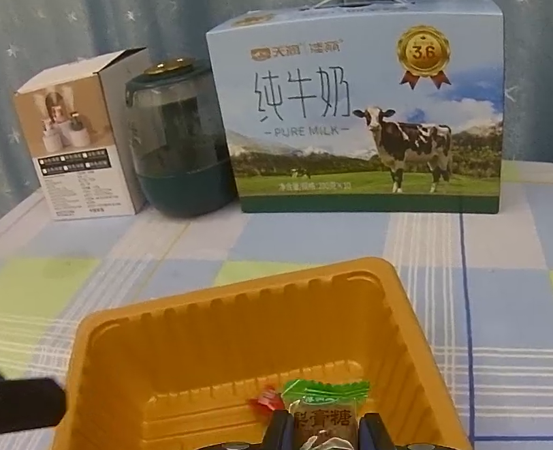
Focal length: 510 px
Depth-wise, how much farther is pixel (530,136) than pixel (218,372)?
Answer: 26.8cm
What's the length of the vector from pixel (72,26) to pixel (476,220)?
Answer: 66.5cm
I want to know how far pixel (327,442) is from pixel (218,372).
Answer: 22.4cm
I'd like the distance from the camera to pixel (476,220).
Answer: 47.4cm
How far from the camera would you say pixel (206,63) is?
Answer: 53.4cm
